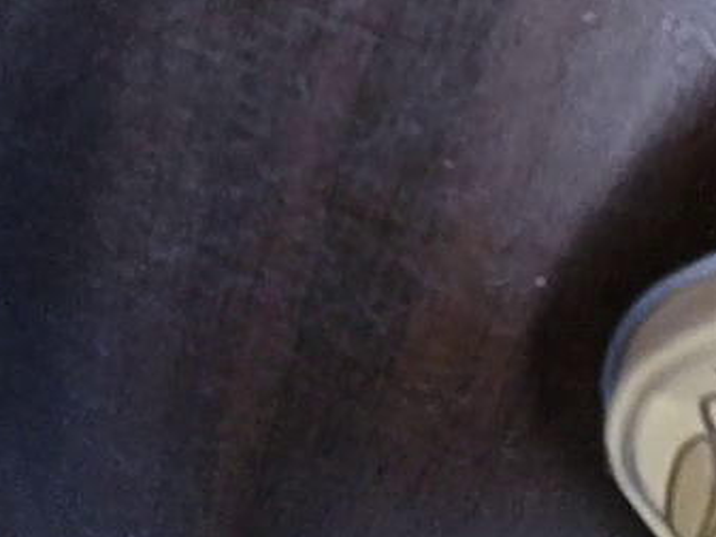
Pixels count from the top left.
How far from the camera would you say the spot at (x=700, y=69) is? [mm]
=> 75 millimeters.
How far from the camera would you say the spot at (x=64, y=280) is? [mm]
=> 91 millimeters.
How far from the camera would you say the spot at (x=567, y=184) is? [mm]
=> 81 millimeters.
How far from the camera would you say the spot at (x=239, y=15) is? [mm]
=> 79 millimeters.
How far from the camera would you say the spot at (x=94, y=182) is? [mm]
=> 87 millimeters.
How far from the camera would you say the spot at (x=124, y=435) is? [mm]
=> 98 millimeters.
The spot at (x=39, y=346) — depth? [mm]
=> 95 millimeters.
